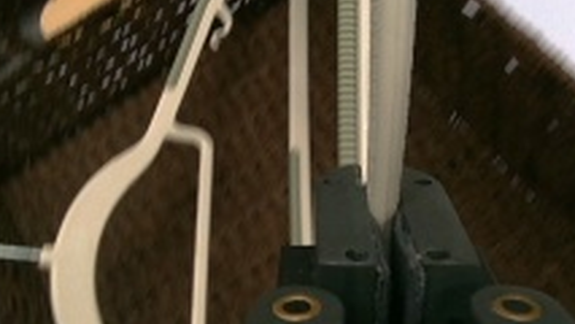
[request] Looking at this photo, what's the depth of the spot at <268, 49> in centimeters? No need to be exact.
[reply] Maybe 39 cm.
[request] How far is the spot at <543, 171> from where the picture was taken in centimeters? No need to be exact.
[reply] The camera is 27 cm from the spot at <543, 171>.
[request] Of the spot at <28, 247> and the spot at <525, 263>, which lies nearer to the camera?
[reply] the spot at <525, 263>
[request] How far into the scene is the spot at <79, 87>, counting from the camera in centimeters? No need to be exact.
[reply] 38 cm or so.
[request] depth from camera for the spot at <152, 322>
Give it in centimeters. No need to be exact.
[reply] The depth is 32 cm.
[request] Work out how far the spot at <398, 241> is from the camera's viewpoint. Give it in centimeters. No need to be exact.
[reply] It's 9 cm away.
